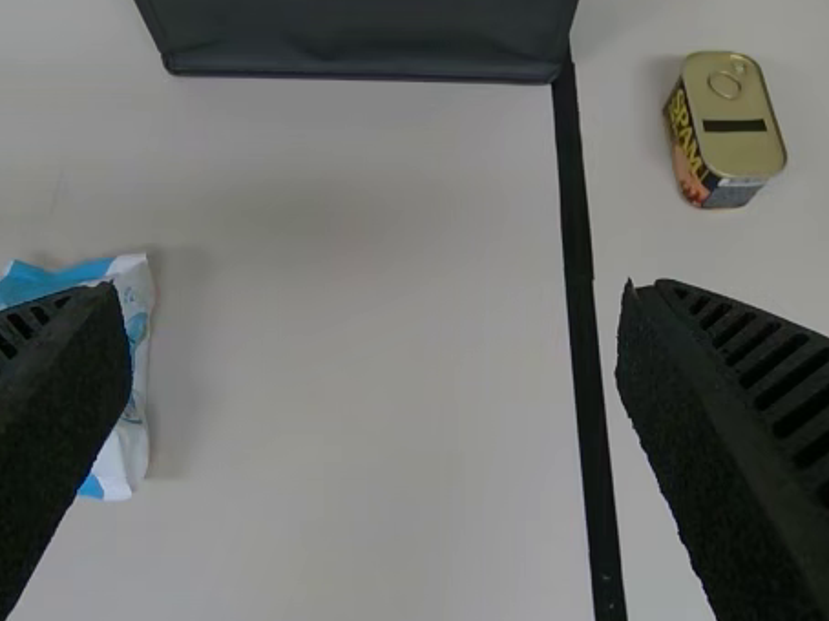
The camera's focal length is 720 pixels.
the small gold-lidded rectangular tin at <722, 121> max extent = 0.106 m
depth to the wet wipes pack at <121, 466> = 0.397 m
